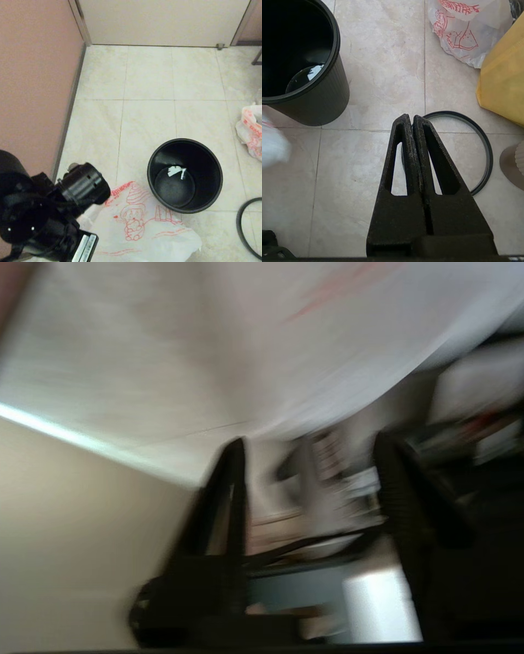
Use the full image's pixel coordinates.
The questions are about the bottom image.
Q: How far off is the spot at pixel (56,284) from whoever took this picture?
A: Around 526 millimeters.
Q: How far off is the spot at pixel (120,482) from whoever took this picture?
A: Around 919 millimeters.
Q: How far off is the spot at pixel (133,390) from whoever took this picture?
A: Around 712 millimeters.
